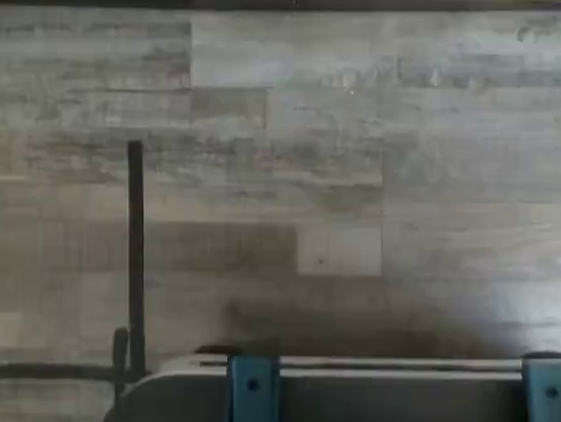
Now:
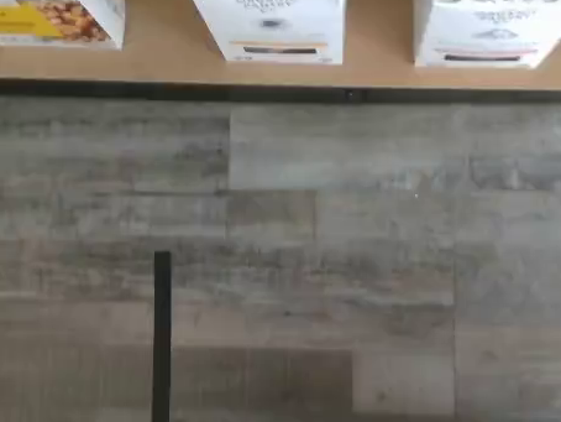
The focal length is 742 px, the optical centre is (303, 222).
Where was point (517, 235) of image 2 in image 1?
[436, 126]
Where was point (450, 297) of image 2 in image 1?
[379, 179]
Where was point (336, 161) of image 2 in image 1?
[284, 62]
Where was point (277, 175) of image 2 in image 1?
[232, 74]
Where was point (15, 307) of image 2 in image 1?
[9, 189]
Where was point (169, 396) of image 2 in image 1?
[143, 263]
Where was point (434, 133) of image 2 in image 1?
[368, 37]
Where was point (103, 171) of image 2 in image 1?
[81, 71]
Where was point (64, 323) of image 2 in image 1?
[52, 202]
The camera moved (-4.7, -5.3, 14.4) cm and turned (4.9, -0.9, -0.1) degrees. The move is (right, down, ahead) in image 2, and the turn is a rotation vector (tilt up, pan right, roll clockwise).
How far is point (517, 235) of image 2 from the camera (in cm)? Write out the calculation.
Same point in image 1: (436, 126)
Lens distortion: small
With the camera's turn undone = (436, 126) rotated by (-4.9, 0.9, 0.1) degrees = (447, 190)
Disparity in x = 447 − 517 = -70 px
Pixels from centre = 447 − 303 = 144 px
Depth = (focal length × move right − pixels from centre × move ahead) ÷ disparity = (742 × (-4.7) − 144 × 14.4) ÷ (-70) = (-3487.4 − 2073.6) ÷ (-70) = -5561 ÷ (-70) = 79.4 cm
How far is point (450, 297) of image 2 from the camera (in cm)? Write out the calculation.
Same point in image 1: (379, 179)
Lens distortion: small
With the camera's turn undone = (379, 179) rotated by (-4.9, 0.9, 0.1) degrees = (391, 243)
Disparity in x = 391 − 450 = -59 px
Pixels from centre = 391 − 303 = 88 px
Depth = (focal length × move right − pixels from centre × move ahead) ÷ disparity = (742 × (-4.7) − 88 × 14.4) ÷ (-59) = (-3487.4 − 1267.2) ÷ (-59) = -4754.6 ÷ (-59) = 80.6 cm
